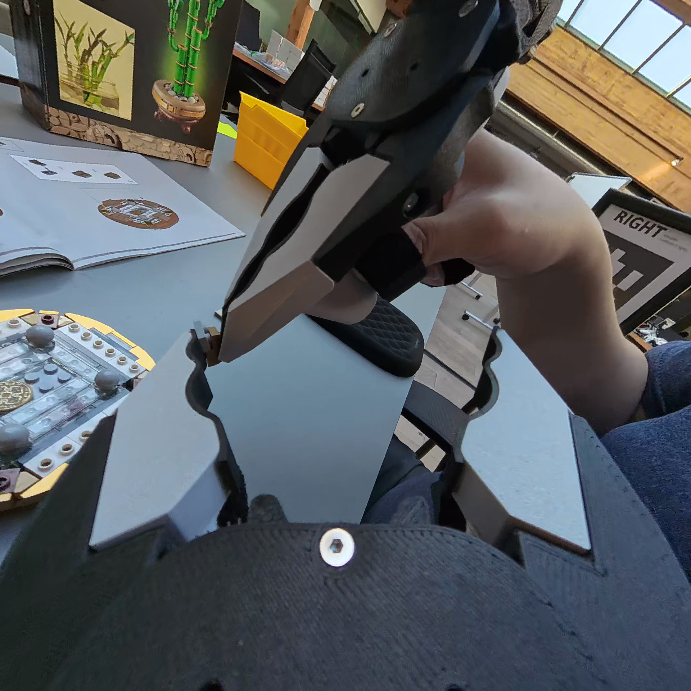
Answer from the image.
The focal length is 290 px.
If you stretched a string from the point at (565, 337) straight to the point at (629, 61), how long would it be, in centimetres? Roughly 774.2 centimetres.
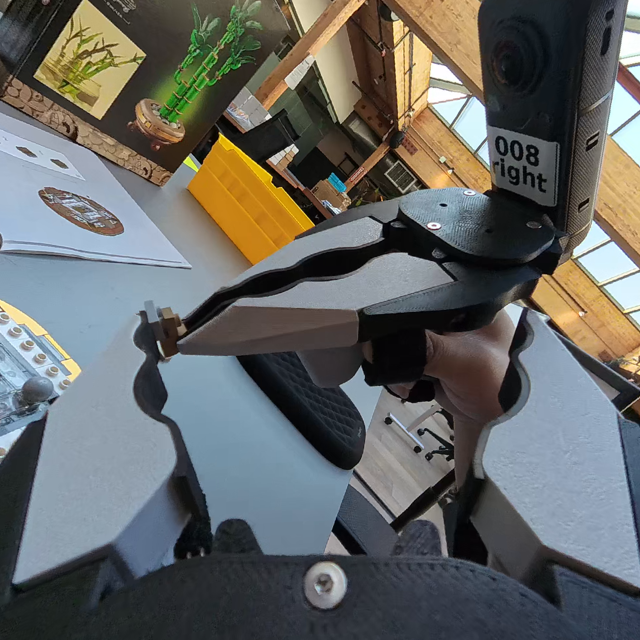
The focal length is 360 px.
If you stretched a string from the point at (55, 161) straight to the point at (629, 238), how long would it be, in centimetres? Roughly 489.5 centimetres.
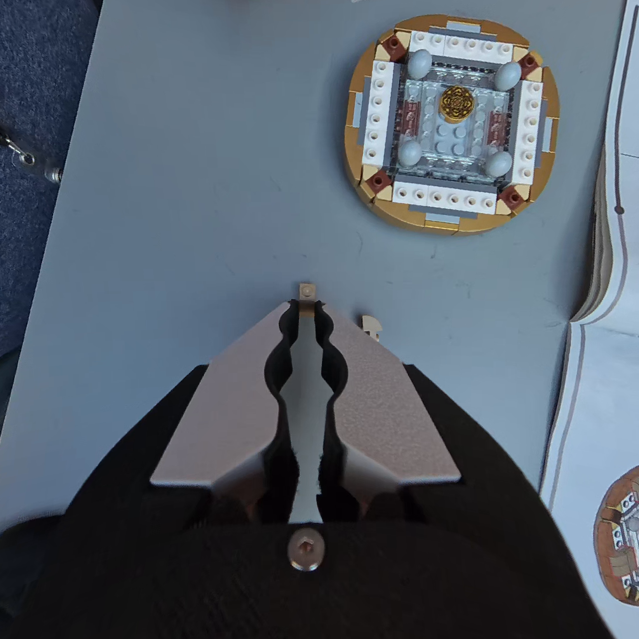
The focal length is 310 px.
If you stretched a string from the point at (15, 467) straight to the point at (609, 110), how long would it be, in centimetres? Roughly 35.4 centimetres.
